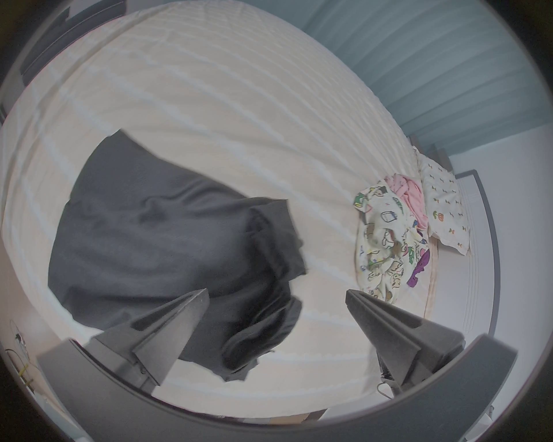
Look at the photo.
Along the optical axis, the spot at [315, 325] is offset behind the spot at [165, 277] by 8.8 centimetres.
The camera sees the spot at [332, 263] at a depth of 23.6 centimetres.
Along the camera's viewing axis, the spot at [160, 186] is 12.5 centimetres out.
From the camera's viewpoint, the closer of the spot at [140, 253] and the spot at [310, 293] is the spot at [140, 253].
